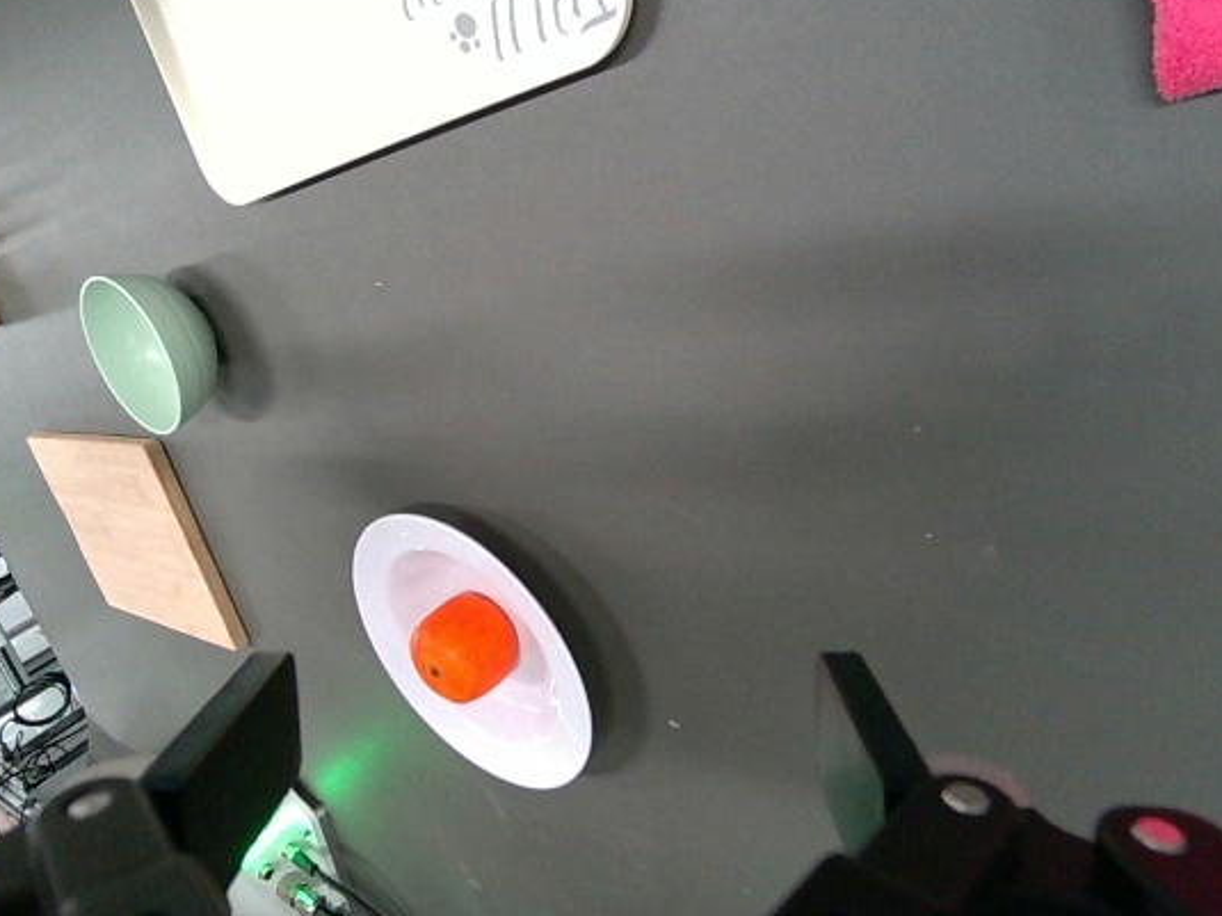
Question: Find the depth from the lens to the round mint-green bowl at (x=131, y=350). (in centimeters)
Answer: That's 72.6cm.

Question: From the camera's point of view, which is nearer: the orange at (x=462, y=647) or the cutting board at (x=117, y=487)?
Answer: Closer: the orange

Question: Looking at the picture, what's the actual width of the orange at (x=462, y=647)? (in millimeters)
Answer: 69mm

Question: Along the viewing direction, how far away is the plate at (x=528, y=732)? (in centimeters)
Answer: That's 61.4cm.

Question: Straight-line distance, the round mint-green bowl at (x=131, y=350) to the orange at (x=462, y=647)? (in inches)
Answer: Around 15.3in, point to point.

